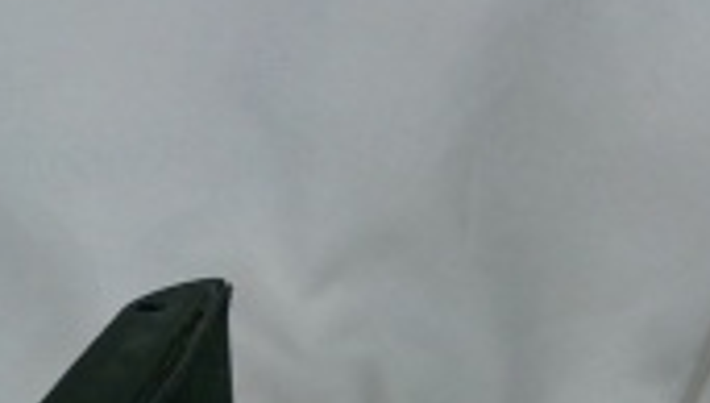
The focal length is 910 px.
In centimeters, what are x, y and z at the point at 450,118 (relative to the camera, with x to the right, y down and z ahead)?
(2.1, -1.8, 19.6)

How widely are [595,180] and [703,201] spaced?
0.84 inches

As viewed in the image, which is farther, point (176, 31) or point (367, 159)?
point (176, 31)

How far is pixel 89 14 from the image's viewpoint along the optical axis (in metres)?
0.227

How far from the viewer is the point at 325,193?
7.39 inches

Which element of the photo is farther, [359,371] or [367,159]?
[367,159]

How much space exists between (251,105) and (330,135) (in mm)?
20

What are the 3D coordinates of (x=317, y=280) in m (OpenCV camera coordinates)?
(-0.007, 0.015, 0.174)

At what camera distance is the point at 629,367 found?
15.6 cm

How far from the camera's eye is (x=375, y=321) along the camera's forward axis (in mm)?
168

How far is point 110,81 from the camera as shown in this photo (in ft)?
0.698

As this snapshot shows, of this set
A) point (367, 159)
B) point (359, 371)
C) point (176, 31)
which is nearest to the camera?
point (359, 371)

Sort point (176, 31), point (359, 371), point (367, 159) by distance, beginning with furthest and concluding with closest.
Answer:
point (176, 31)
point (367, 159)
point (359, 371)

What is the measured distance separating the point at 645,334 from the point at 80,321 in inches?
4.17

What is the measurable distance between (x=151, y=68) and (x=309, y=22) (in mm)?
38

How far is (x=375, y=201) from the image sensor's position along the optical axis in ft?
0.606

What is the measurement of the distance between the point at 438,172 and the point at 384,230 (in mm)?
18

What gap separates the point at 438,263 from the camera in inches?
6.84

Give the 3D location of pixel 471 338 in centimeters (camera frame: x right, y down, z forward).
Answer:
(2.1, 2.5, 16.3)

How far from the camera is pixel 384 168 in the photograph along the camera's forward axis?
190 mm

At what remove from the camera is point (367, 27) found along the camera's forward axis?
216 millimetres

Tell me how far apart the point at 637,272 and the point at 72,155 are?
12.1 centimetres

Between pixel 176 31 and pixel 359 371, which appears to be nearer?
pixel 359 371
